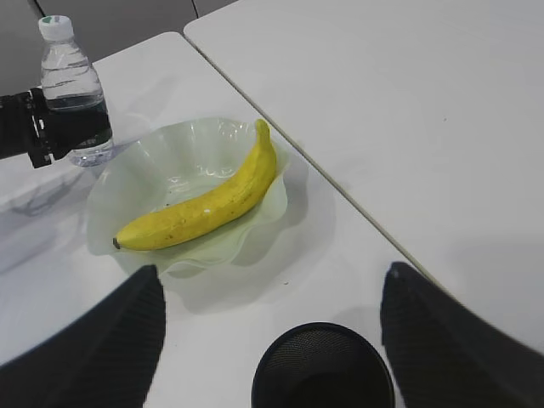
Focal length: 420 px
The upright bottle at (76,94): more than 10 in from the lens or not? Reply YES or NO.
YES.

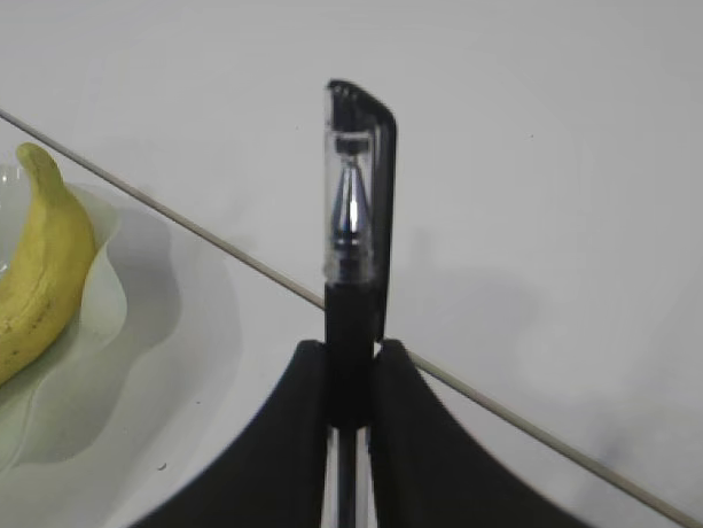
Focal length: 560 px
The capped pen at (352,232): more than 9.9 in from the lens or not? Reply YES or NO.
NO.

